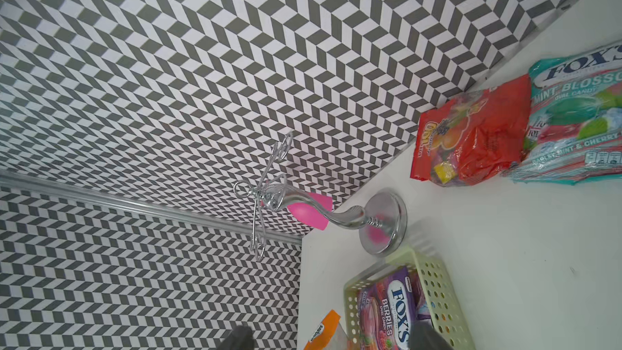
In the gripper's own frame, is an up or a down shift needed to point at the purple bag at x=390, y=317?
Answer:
down
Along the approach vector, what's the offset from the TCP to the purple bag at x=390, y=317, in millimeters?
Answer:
198
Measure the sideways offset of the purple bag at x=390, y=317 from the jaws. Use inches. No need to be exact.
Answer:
5 to the right
